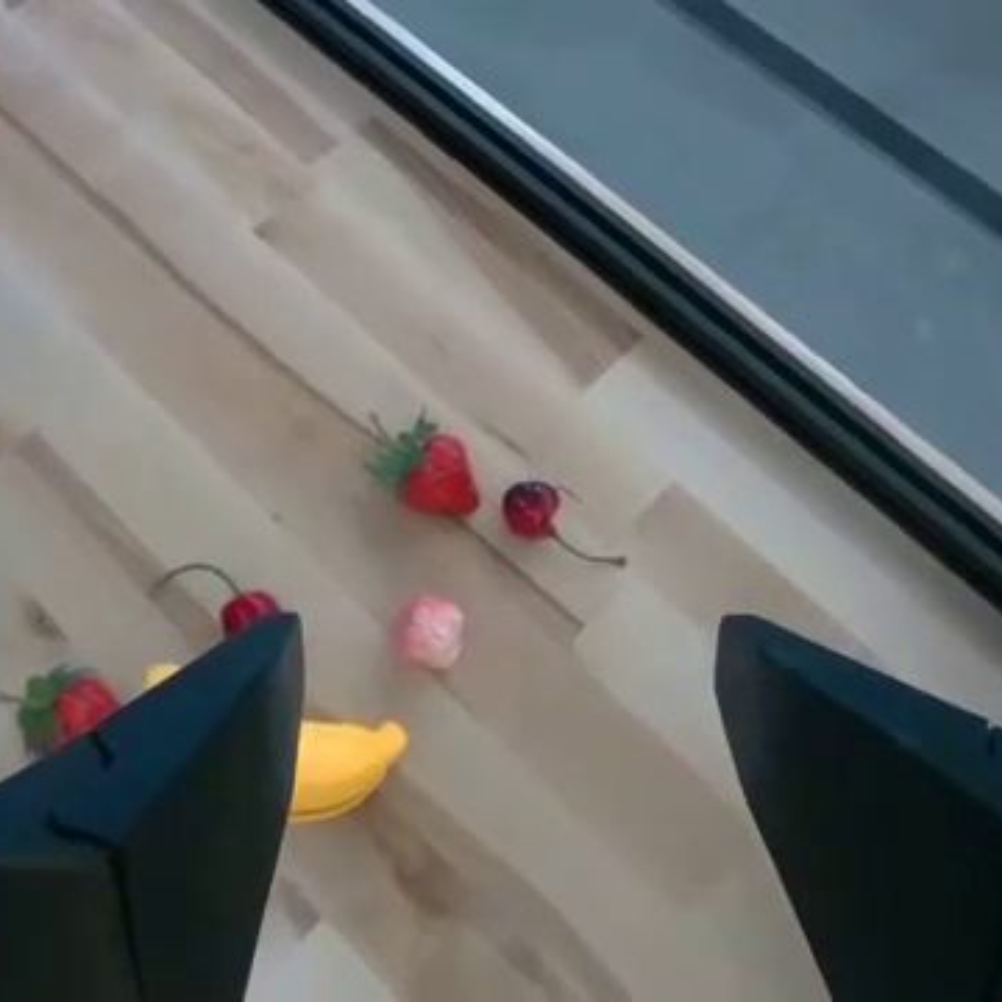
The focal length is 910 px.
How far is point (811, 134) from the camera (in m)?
1.626
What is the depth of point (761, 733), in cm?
9.6
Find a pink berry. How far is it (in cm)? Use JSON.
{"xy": [432, 622], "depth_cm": 33.6}
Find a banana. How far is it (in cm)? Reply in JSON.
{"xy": [352, 752], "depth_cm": 31.7}
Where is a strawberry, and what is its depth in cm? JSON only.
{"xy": [418, 468], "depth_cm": 35.2}
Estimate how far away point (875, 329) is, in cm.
148.7
